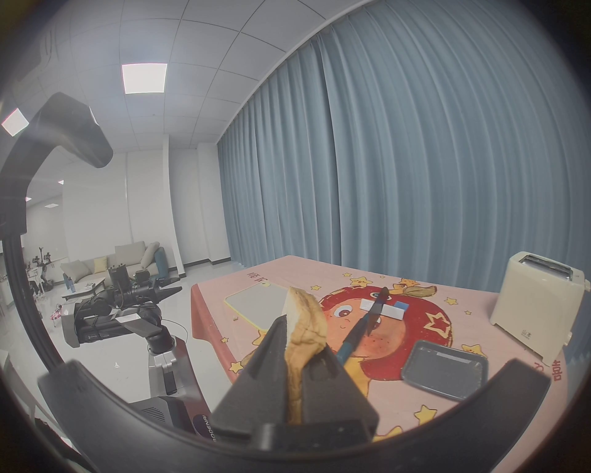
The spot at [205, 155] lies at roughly 322.6 cm from the camera.
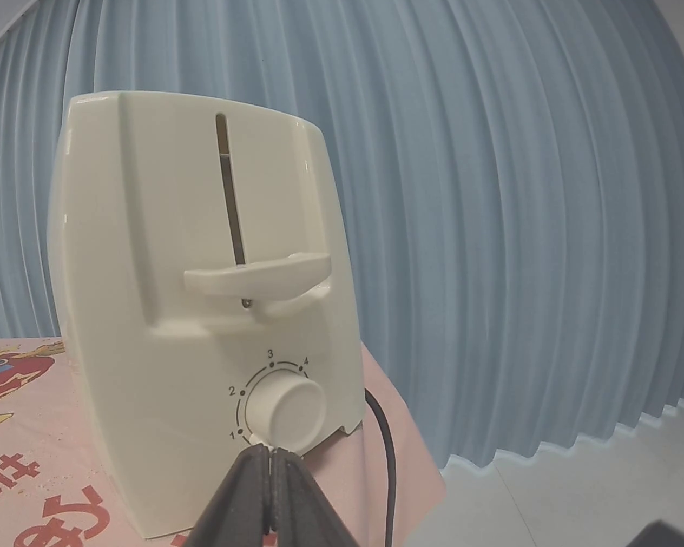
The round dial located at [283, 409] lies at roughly 8.5 cm from the camera.
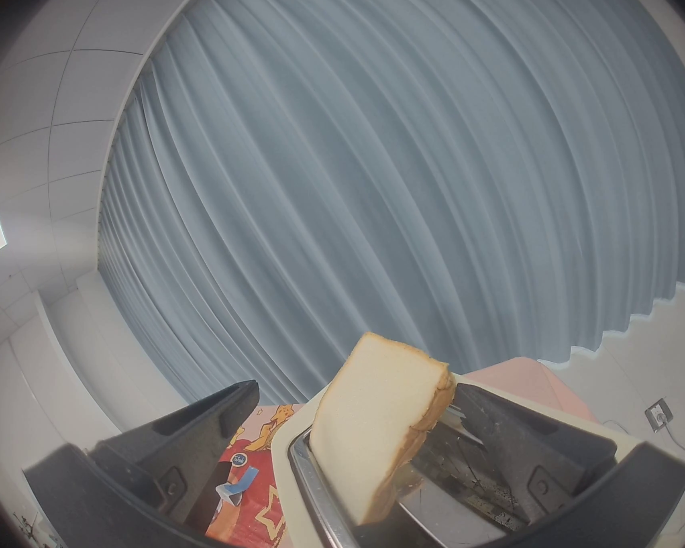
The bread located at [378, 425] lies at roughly 7.9 cm from the camera.
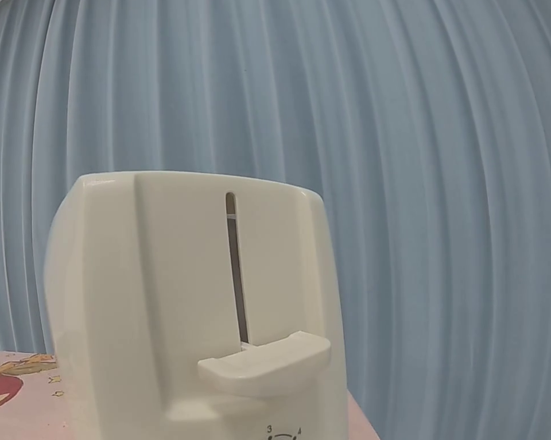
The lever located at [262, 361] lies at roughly 8.7 cm from the camera.
